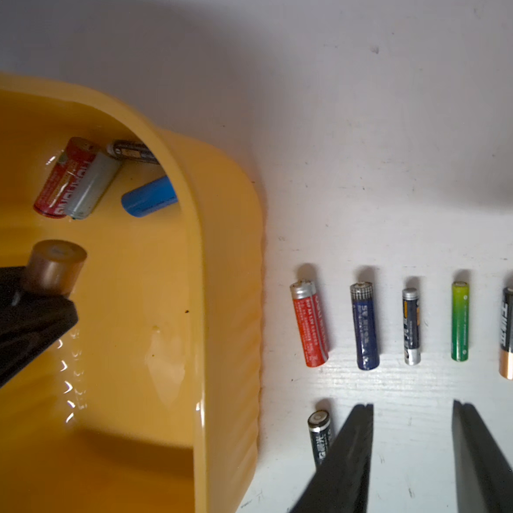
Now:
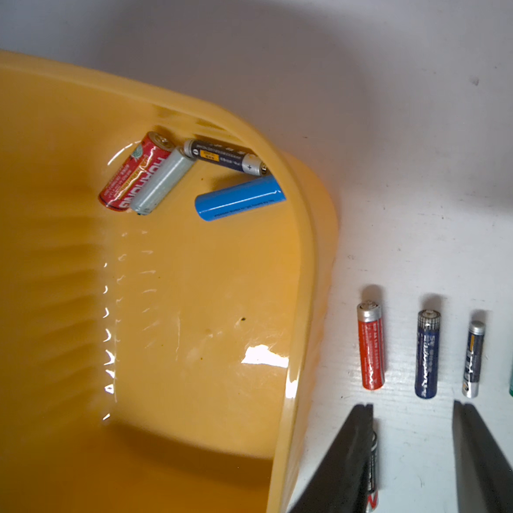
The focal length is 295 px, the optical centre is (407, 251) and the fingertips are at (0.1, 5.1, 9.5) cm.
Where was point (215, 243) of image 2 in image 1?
[148, 240]
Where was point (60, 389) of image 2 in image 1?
[17, 397]
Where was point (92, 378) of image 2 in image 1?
[51, 386]
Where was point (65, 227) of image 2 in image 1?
[7, 238]
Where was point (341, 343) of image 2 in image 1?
[284, 326]
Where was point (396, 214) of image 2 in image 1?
[318, 191]
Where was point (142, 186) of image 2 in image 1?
[74, 190]
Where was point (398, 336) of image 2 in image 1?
[337, 312]
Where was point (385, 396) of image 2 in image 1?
[333, 374]
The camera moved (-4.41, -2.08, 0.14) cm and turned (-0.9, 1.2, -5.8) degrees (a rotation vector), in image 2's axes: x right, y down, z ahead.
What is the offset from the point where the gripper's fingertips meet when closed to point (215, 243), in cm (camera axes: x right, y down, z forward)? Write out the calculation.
In image 1: (148, 240)
Lens distortion: small
With the camera's turn undone = (148, 240) rotated by (0.9, -1.2, 5.8) degrees = (139, 208)
Shift in x = 139 − 215 = -76 px
Pixels from centre = 139 − 407 = -268 px
Depth = (focal length × move right − pixels from centre × move ahead) ÷ shift = (295 × (-4.41) − (-268) × 0.14) ÷ (-76) = (-1300.95 − (-37.52)) ÷ (-76) = -1263.43 ÷ (-76) = 16.6 cm
Right of the camera = (x − centre x) × depth ÷ focal length = (215 − 407) × 16.6 ÷ 295 = -10.8 cm
Down from the camera = (y − centre y) × depth ÷ focal length = (243 − 251) × 16.6 ÷ 295 = -0.5 cm
Offset = (right, down, depth) − fingertips = (-10.8, -0.5, 16.6) − (0.1, 5.1, 9.5) = (-10.9, -5.6, 7.1) cm
Would closing now pinch that exact spot? no
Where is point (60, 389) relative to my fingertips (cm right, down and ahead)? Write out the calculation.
In image 1: (17, 397)
Lens distortion: small
With the camera's turn undone = (17, 397) rotated by (0.9, -1.2, 5.8) degrees = (-11, 354)
Shift in x = -11 − 60 = -71 px
Pixels from centre = -11 − 407 = -418 px
Depth = (focal length × move right − pixels from centre × move ahead) ÷ shift = (295 × (-4.41) − (-418) × 0.14) ÷ (-71) = (-1300.95 − (-58.52)) ÷ (-71) = -1242.43 ÷ (-71) = 17.5 cm
Right of the camera ≈ -20.7 cm
Down from the camera ≈ 7.7 cm
Offset = (right, down, depth) − fingertips = (-20.7, 7.7, 17.5) − (0.1, 5.1, 9.5) = (-20.8, 2.6, 8.0) cm
Would closing now pinch that exact spot? no
